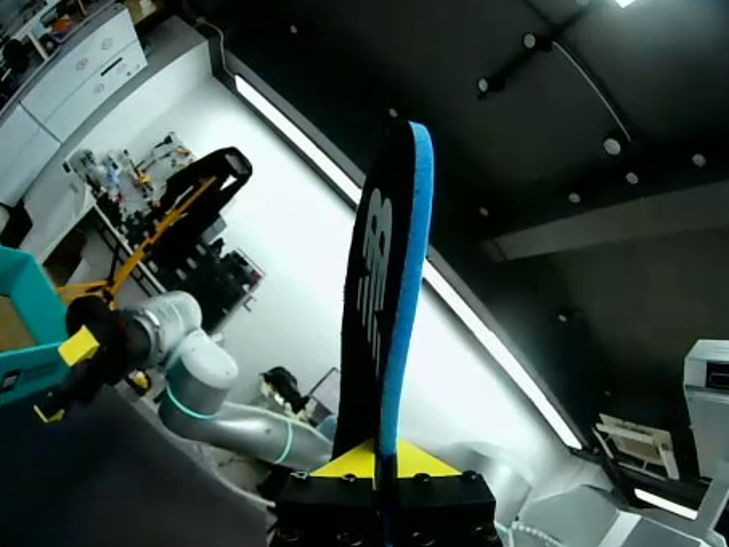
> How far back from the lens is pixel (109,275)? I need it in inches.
Roughly 97.6 inches.
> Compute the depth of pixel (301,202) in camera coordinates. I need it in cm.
Roughly 329.3 centimeters.
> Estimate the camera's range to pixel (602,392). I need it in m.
Roughly 3.485 meters.
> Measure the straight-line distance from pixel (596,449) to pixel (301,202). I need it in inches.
Roughly 192.2 inches.
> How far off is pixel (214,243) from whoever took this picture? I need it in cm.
Roughly 270.5 centimeters.
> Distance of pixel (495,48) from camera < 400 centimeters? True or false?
True.
